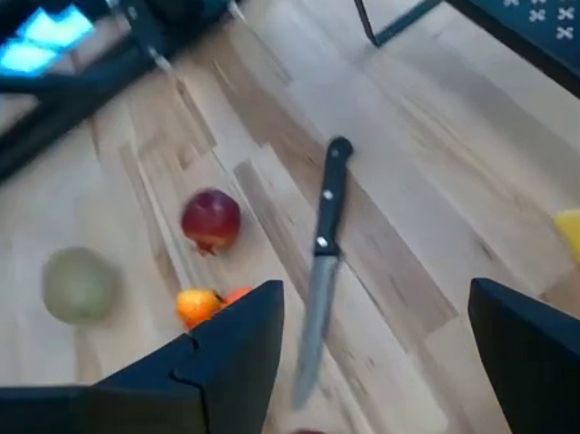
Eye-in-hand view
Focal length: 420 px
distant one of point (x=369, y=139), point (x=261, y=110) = point (x=261, y=110)
